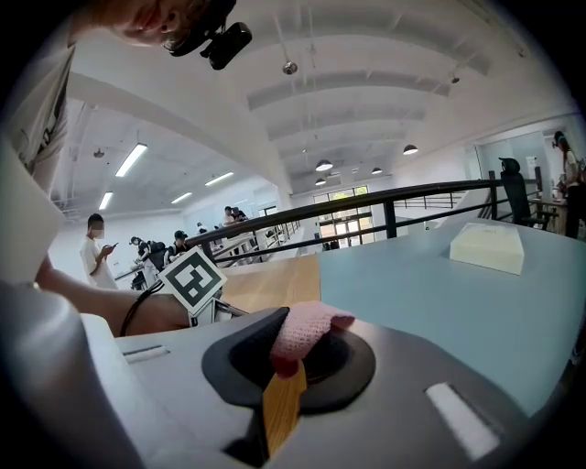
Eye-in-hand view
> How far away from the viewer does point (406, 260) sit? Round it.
around 42 centimeters
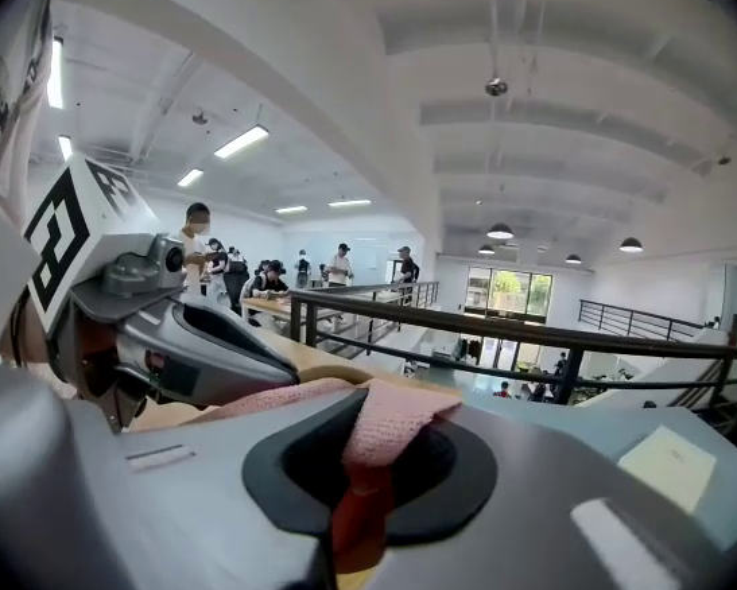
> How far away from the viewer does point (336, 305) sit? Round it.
around 119 centimeters
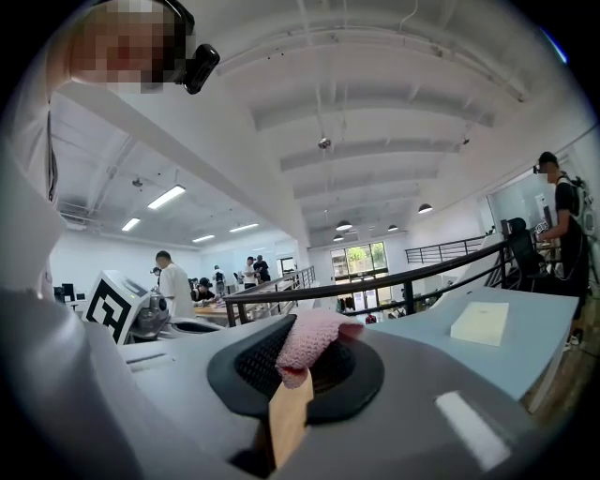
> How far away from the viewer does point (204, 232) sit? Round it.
around 647 centimeters
